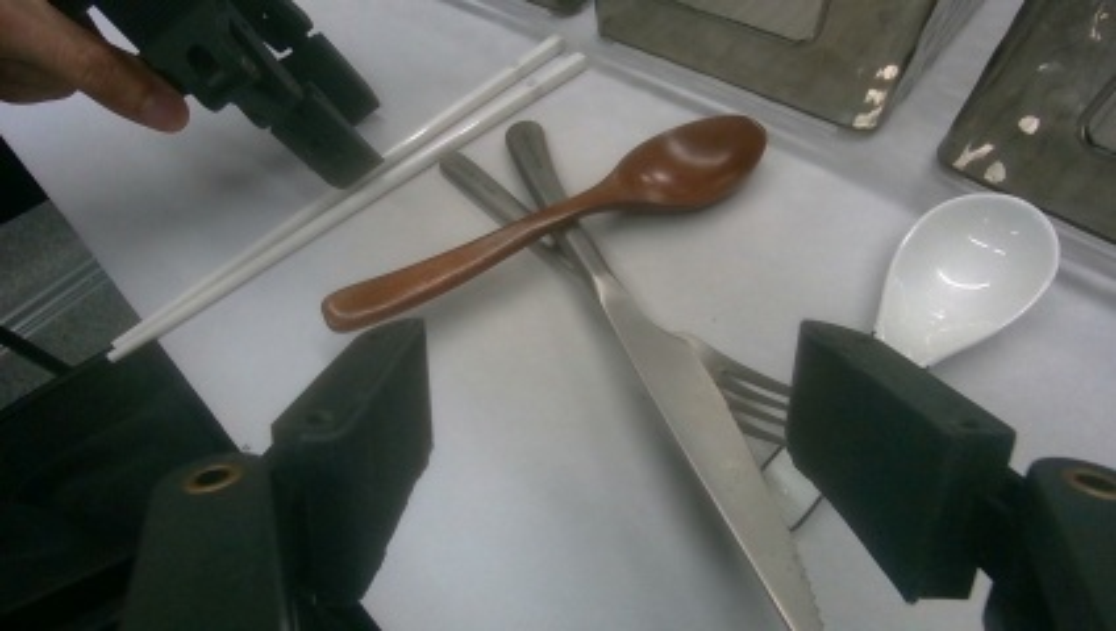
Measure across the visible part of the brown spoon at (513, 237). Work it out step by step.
Real size ≈ 17.7 cm
Edge pixels: (323, 313), (763, 138)
Size in pixels = √((763 - 323)² + (313 - 138)²) = 474 px
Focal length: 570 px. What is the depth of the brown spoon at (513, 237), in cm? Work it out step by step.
Distance = focal length · real size / size in pixels = 570 · 17.7 / 474 = 21.3 cm
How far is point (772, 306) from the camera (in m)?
0.202
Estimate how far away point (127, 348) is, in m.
0.222
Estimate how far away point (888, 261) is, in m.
0.207
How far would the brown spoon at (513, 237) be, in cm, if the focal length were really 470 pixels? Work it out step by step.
Distance = focal length · real size / size in pixels = 470 · 17.7 / 474 = 17.6 cm
